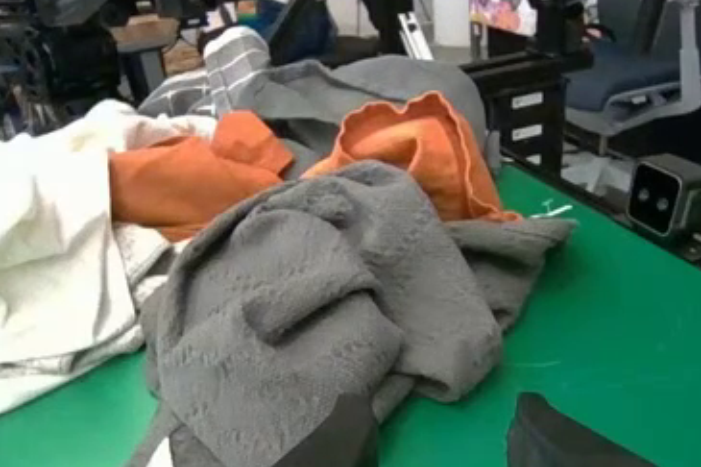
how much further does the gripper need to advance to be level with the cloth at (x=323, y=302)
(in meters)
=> 0.197 m.
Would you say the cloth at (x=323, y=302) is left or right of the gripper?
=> Should be left.
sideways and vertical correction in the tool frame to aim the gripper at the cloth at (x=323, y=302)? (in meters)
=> It's 0.040 m left and 0.043 m down.
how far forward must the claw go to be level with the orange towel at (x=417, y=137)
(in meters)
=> About 0.353 m along the axis.
